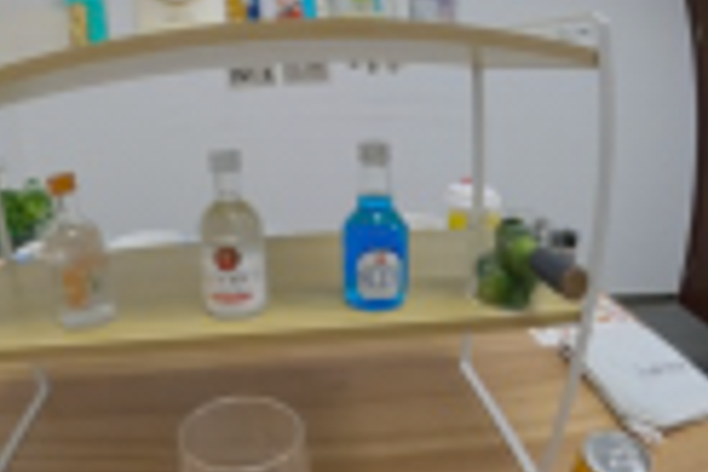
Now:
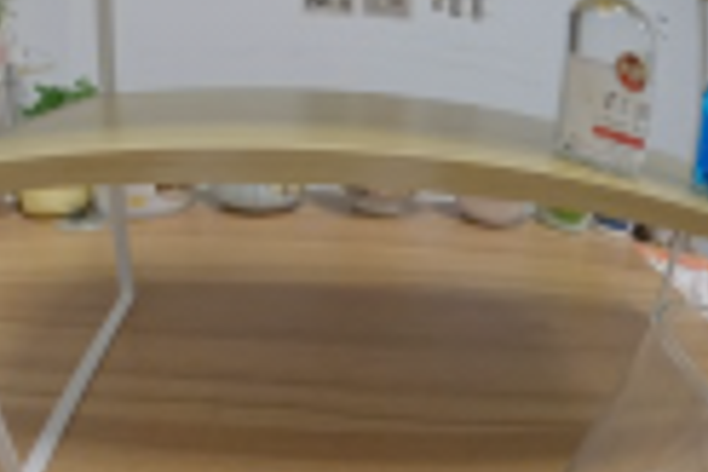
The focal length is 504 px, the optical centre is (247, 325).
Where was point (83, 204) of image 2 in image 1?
hidden
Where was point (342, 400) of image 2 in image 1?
[161, 451]
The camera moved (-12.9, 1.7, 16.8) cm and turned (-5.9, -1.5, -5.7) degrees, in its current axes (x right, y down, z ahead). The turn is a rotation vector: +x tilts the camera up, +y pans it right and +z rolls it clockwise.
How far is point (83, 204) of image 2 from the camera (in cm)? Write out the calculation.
Same point in image 1: hidden, so can't triangulate
Estimated depth ≈ 56.5 cm
